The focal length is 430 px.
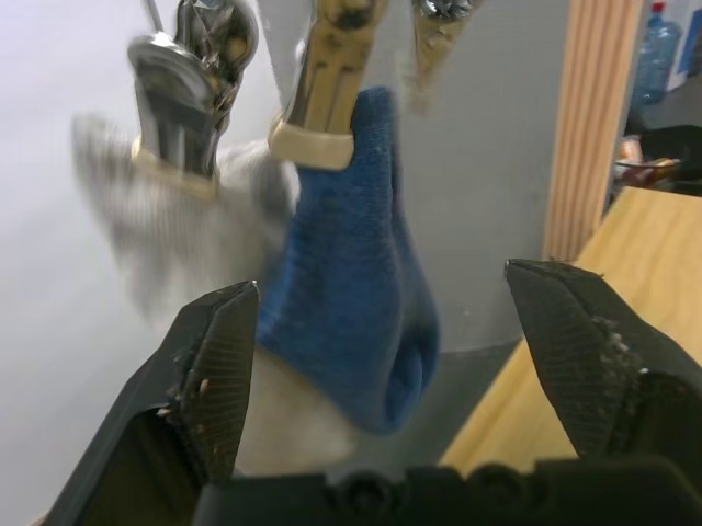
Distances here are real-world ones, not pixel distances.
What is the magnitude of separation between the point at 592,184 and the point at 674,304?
0.117 metres

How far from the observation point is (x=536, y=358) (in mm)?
93

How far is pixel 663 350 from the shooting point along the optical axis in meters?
0.064

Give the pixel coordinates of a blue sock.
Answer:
(351, 273)

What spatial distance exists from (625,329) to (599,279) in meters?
0.015

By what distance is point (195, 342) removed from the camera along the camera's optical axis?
72mm

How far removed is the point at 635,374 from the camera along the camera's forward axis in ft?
0.203

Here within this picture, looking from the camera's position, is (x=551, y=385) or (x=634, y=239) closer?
(x=551, y=385)

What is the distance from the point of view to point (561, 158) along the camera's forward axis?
0.353 m

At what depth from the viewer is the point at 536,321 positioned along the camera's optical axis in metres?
0.092

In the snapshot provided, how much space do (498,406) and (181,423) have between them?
0.717ft

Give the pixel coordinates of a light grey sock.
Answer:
[176, 236]

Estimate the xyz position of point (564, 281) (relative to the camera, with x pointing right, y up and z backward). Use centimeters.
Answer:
(4.0, -0.4, -8.2)

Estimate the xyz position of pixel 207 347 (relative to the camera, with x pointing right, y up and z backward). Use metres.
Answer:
(-0.025, -0.015, -0.072)

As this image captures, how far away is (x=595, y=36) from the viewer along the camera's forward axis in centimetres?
30.1

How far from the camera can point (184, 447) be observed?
6.4cm

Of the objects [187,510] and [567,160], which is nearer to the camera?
[187,510]

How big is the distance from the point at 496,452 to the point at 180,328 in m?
0.198

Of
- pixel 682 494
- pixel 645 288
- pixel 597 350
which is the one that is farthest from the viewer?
pixel 645 288
